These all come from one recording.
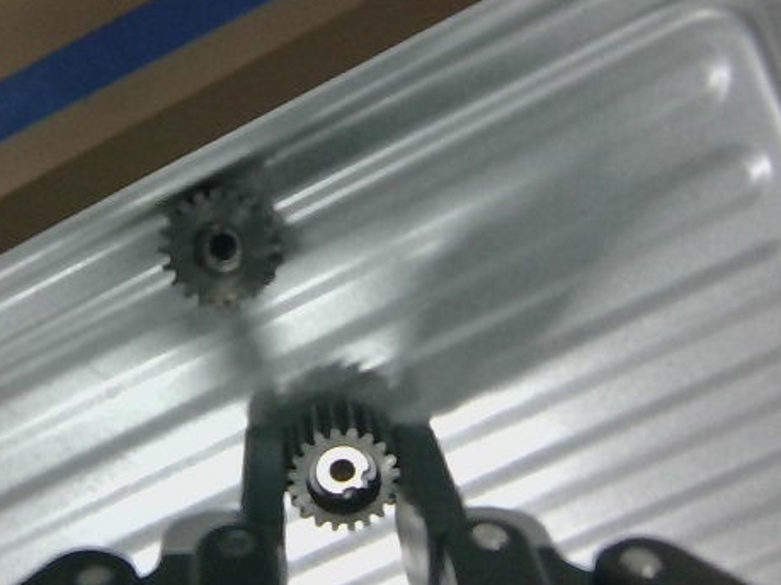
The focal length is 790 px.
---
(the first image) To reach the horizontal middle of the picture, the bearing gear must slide right.
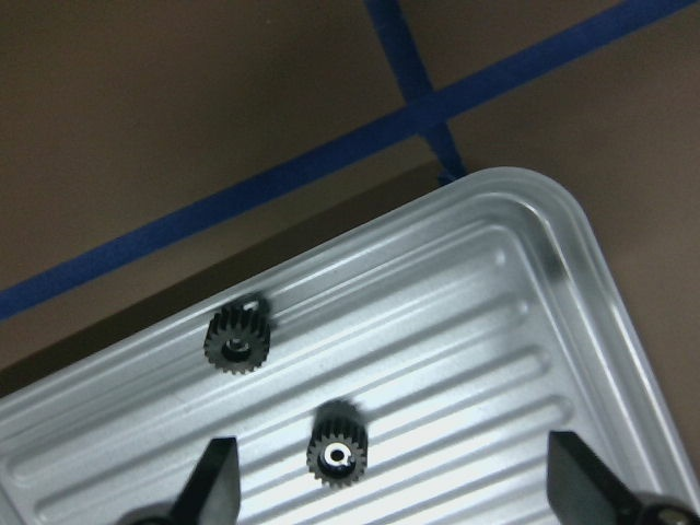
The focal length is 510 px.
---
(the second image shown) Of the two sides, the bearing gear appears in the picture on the left.
